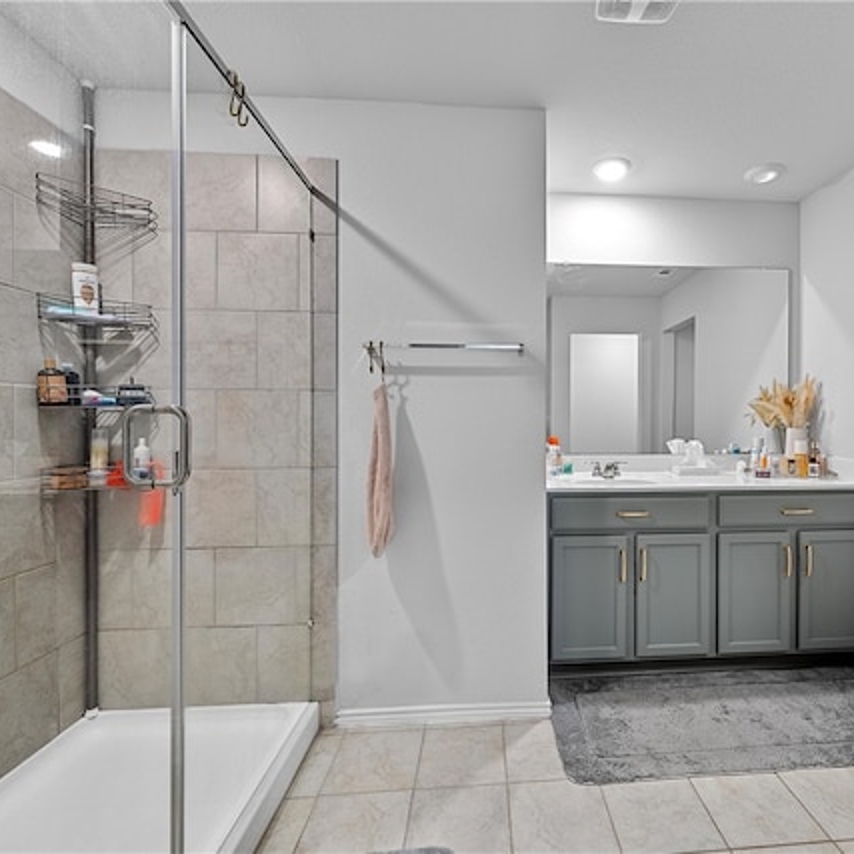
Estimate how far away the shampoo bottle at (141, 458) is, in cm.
136.7
